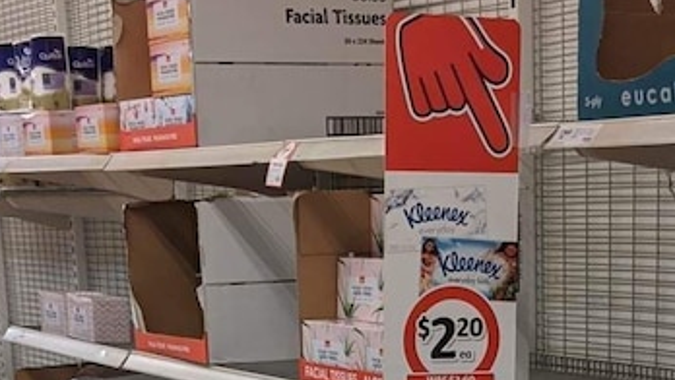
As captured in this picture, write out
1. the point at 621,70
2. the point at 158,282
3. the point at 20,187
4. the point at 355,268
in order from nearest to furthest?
1. the point at 621,70
2. the point at 355,268
3. the point at 158,282
4. the point at 20,187

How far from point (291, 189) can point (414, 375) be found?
142 cm

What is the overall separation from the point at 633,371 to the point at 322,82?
0.95 metres

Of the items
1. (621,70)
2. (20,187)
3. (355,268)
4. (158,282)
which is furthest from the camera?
(20,187)

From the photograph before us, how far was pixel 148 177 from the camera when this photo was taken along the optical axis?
10.9ft

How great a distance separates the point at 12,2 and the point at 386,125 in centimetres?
320

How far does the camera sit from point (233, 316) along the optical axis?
264cm

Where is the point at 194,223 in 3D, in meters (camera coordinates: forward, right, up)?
(2.90, -0.35, -0.09)

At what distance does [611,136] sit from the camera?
148 centimetres

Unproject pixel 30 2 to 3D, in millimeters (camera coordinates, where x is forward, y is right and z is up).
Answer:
(4326, -1117, 683)

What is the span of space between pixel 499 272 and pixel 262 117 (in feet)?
3.39

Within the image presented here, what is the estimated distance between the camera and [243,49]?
2.54m

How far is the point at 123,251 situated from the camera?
12.6ft

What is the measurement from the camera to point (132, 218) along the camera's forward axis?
288 centimetres

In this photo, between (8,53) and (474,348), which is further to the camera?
(8,53)

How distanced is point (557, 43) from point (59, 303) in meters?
1.72

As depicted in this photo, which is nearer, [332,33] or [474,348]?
[474,348]

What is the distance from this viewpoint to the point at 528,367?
2337 millimetres

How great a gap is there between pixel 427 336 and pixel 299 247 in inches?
27.7

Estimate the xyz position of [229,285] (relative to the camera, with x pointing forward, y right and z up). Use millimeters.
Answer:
(2634, -243, -220)

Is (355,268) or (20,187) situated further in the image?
(20,187)

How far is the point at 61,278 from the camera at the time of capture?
4215 millimetres

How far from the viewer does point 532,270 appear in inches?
95.1
